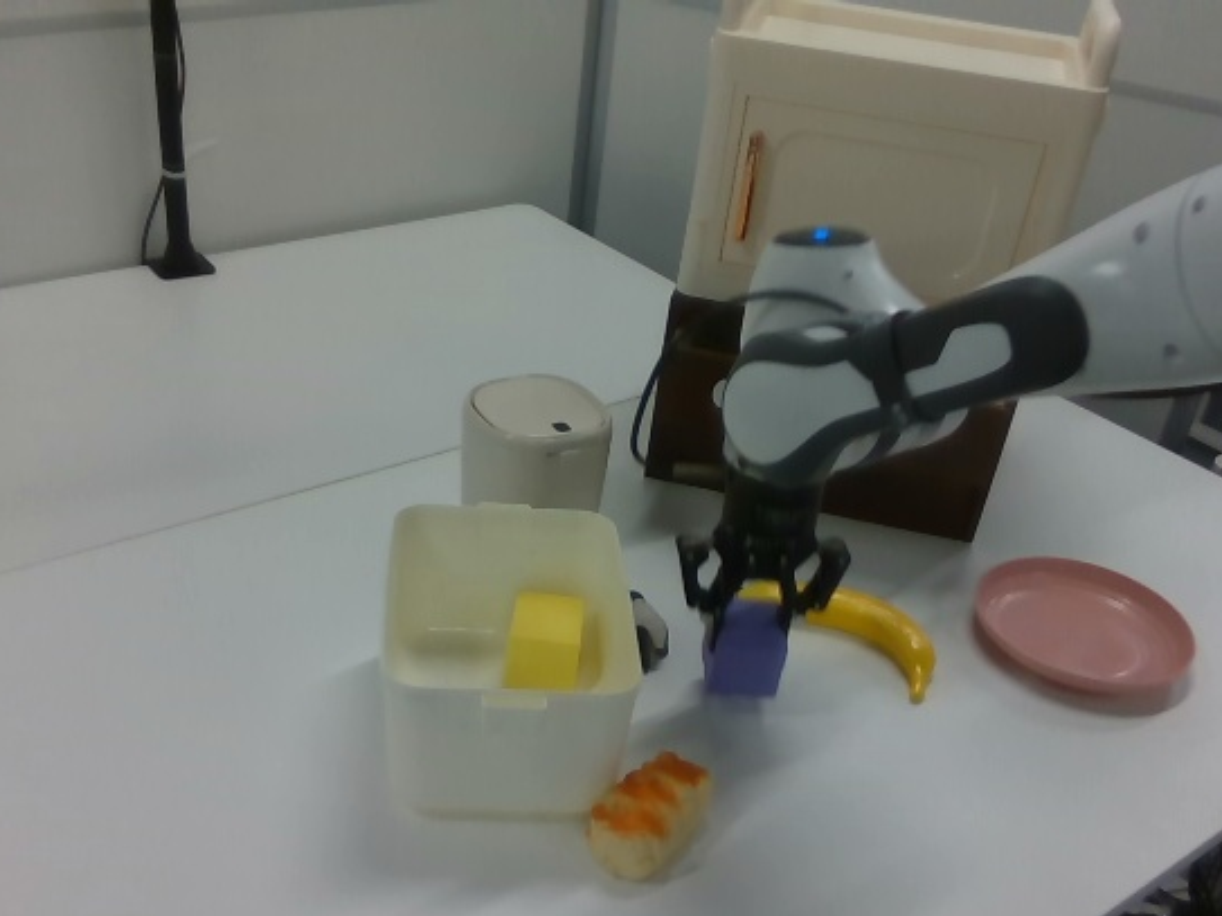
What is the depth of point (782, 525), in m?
1.04
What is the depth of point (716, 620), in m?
1.11
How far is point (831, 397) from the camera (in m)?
0.83
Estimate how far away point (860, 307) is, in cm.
92.4
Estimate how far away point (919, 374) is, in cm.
77.9
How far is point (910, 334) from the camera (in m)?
0.78
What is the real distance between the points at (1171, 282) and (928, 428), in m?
0.23
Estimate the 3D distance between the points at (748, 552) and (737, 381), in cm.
23.1
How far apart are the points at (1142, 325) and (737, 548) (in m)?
0.42
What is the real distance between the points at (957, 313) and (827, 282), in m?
0.19
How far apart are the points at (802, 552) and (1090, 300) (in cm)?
39.9
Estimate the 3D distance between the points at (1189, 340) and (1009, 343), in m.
0.09
